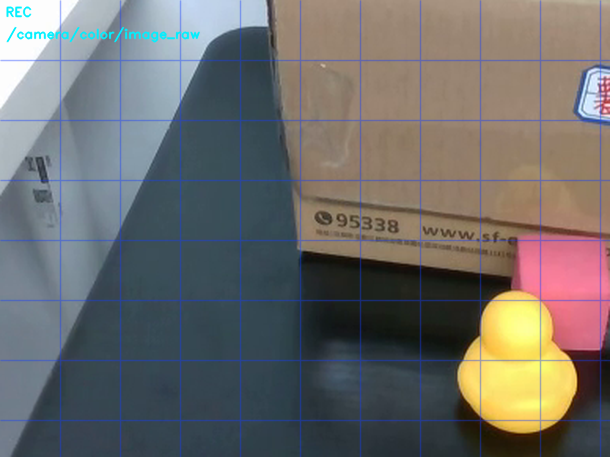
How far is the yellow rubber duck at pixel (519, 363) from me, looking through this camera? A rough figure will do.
I'd estimate 37cm.
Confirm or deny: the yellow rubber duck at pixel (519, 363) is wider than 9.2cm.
No
